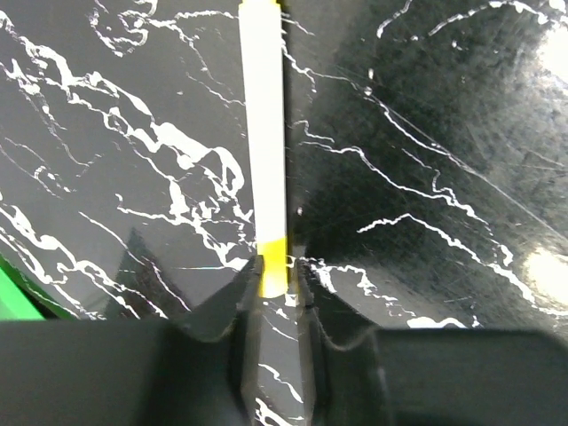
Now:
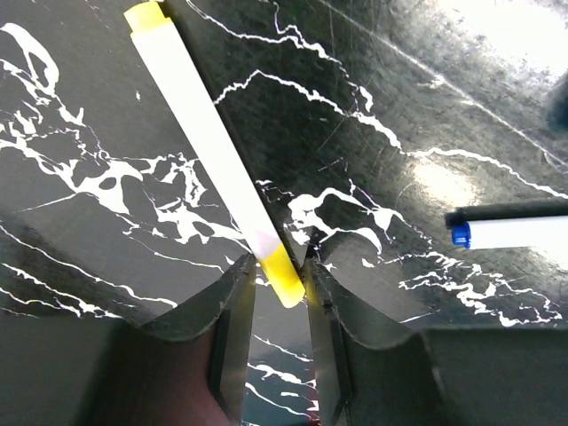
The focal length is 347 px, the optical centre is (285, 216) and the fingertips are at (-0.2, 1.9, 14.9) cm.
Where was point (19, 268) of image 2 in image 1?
[159, 308]
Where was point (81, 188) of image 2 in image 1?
[229, 264]
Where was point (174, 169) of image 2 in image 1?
[313, 269]
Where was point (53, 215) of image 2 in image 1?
[200, 278]
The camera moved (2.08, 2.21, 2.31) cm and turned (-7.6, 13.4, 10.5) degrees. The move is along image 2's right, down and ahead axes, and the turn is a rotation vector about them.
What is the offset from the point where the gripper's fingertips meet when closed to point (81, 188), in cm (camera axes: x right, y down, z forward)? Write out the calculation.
In image 1: (229, 264)
Lens distortion: small
Without the rotation = (229, 264) rotated by (7.6, -13.4, -10.5) degrees = (149, 237)
Parallax in x = 149 - 81 = 68 px
Pixels from centre = 149 - 285 = -136 px
Depth = (focal length × move right - pixels from centre × move ahead) / parallax = (347 × 2.08 - (-136) × 2.31) / 68 = (721.76 - (-314.16)) / 68 = 1035.92 / 68 = 15.2 cm
Right of the camera = (x - centre x) × depth / focal length = (81 - 285) × 15.2 / 347 = -8.9 cm
Down from the camera = (y - centre y) × depth / focal length = (188 - 216) × 15.2 / 347 = -1.2 cm
From the fingertips = (right, down, depth) - fingertips = (-8.9, -1.2, 15.2) - (-0.2, 1.9, 14.9) = (-8.7, -3.1, 0.3) cm
Between the fingers? no
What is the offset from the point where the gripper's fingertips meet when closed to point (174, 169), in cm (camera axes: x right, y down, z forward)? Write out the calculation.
In image 1: (313, 269)
Lens distortion: small
Without the rotation = (313, 269) rotated by (7.6, -13.4, -10.5) degrees = (237, 224)
Parallax in x = 237 - 174 = 63 px
Pixels from centre = 237 - 285 = -48 px
Depth = (focal length × move right - pixels from centre × move ahead) / parallax = (347 × 2.08 - (-48) × 2.31) / 63 = (721.76 - (-110.88)) / 63 = 832.64 / 63 = 13.2 cm
Right of the camera = (x - centre x) × depth / focal length = (174 - 285) × 13.2 / 347 = -4.2 cm
Down from the camera = (y - centre y) × depth / focal length = (169 - 216) × 13.2 / 347 = -1.8 cm
From the fingertips = (right, down, depth) - fingertips = (-4.2, -1.8, 13.2) - (-0.2, 1.9, 14.9) = (-4.0, -3.7, -1.7) cm
Between the fingers? no
